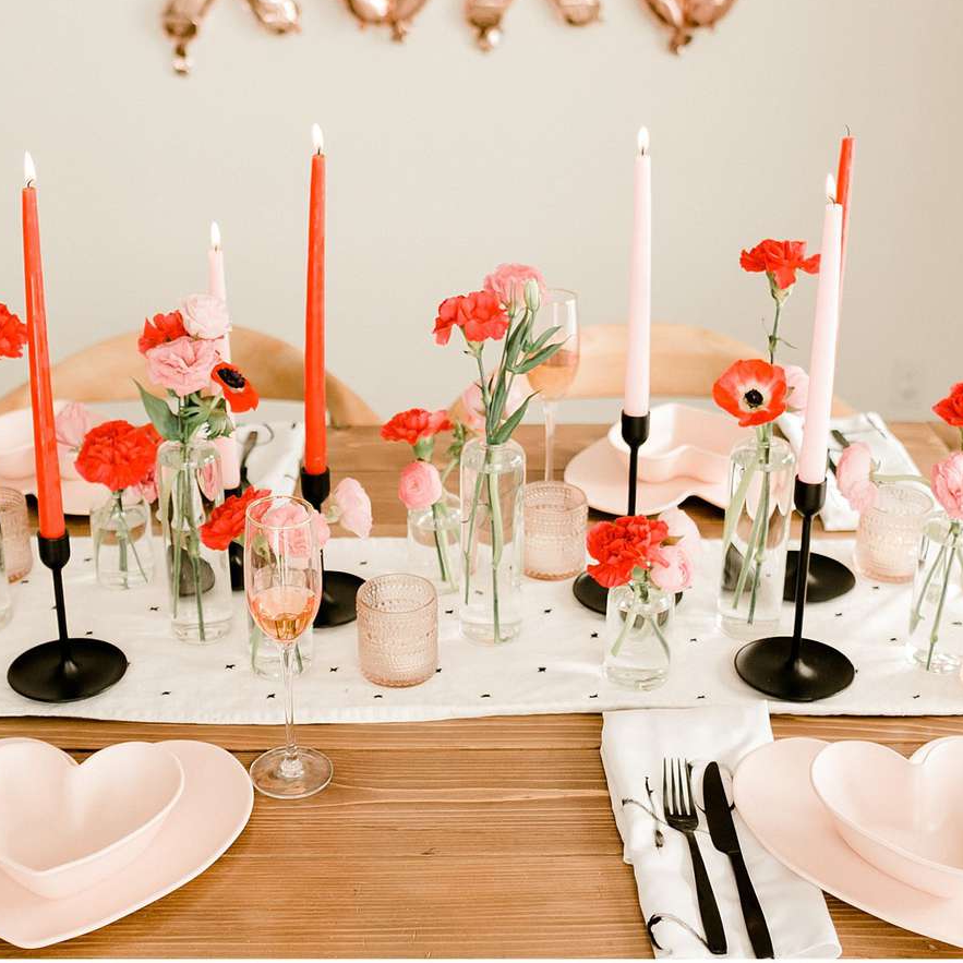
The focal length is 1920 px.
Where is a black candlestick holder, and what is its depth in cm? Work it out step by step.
Pixel: (792, 651)
Endpoints: (791, 700), (810, 485)
Size in pixels = √((810 - 791)² + (700 - 485)²) = 216 px
Actual size ≈ 16.0 cm
Distance = focal length × actual size / size in pixels = 1920 × 16.0 / 216 = 142.2 cm
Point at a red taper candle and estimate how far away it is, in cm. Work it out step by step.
Pixel: (41, 368)
Endpoints: (25, 152), (51, 534)
Size in pixels = √((51 - 25)² + (534 - 152)²) = 383 px
Actual size ≈ 26.6 cm
Distance = focal length × actual size / size in pixels = 1920 × 26.6 / 383 = 133.3 cm
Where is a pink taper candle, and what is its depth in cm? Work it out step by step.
Pixel: (823, 345)
Endpoints: (810, 482), (833, 181)
Size in pixels = √((833 - 810)² + (482 - 181)²) = 302 px
Actual size ≈ 20.4 cm
Distance = focal length × actual size / size in pixels = 1920 × 20.4 / 302 = 129.7 cm
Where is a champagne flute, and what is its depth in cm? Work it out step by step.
Pixel: (285, 623)
Endpoints: (278, 495), (291, 796)
Size in pixels = √((291 - 278)² + (796 - 495)²) = 301 px
Actual size ≈ 20.3 cm
Distance = focal length × actual size / size in pixels = 1920 × 20.3 / 301 = 129.5 cm
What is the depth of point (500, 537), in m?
1.469
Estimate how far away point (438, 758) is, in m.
1.360
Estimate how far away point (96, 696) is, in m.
1.423
